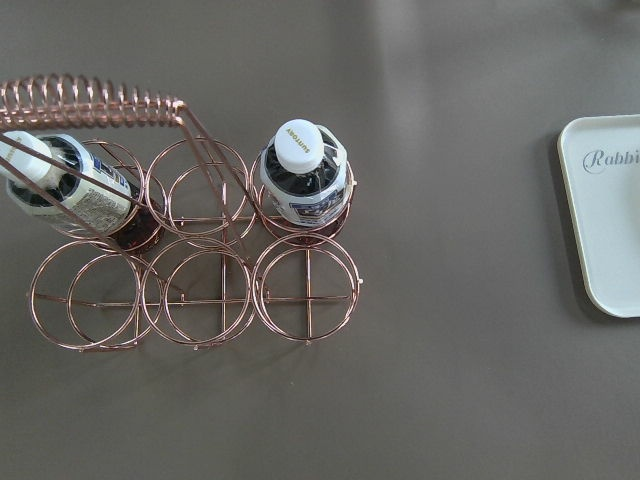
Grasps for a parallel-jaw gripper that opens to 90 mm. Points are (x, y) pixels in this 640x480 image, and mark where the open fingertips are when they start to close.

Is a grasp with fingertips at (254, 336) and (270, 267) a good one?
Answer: Yes

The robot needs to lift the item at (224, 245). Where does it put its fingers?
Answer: [[235, 276], [272, 276]]

